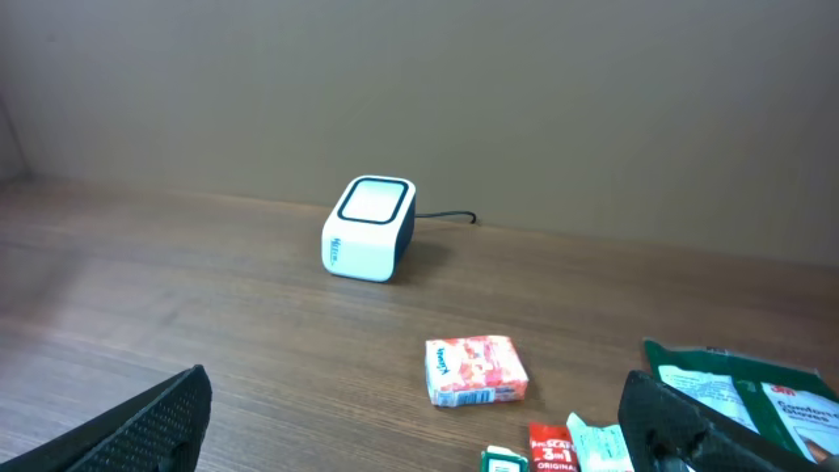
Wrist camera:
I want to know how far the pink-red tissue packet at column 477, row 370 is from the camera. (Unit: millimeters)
About 329 mm.
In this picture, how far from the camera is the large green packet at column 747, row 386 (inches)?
About 13.0 in.
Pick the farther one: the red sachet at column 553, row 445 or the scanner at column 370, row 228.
The scanner.
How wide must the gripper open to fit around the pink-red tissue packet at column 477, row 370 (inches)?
About 2.1 in.
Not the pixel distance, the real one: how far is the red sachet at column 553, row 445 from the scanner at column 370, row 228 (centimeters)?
About 28.5 cm.
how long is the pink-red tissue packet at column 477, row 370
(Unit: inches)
About 2.9 in.
